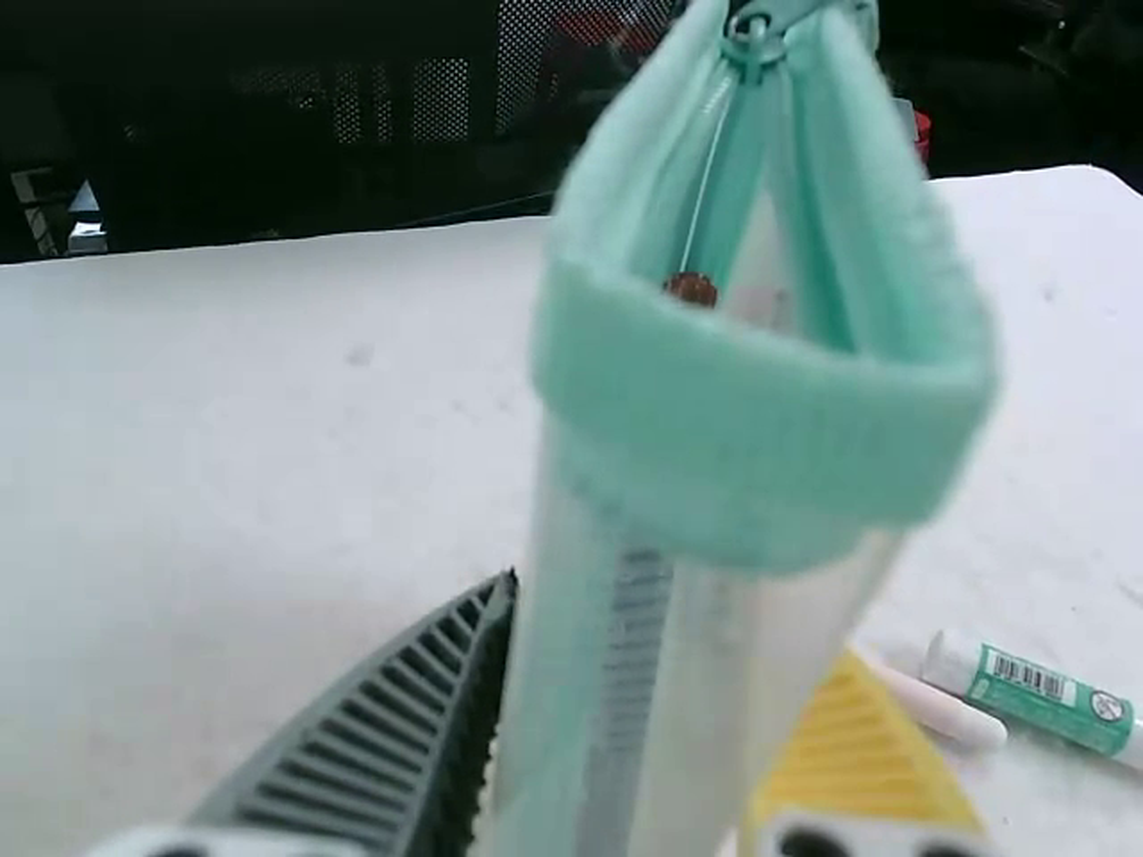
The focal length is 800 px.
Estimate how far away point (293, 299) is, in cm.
43.8
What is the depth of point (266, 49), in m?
0.55
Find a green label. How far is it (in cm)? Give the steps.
Location: (1013, 686)
Edge pixels: (1041, 727), (1061, 676)
Apparent size = √((1061 - 1041)² + (727 - 676)²) = 55 px
Physical size ≈ 1.9 cm
Distance = focal length · physical size / apparent size = 800 · 1.9 / 55 = 27.6 cm
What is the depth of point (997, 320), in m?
0.46
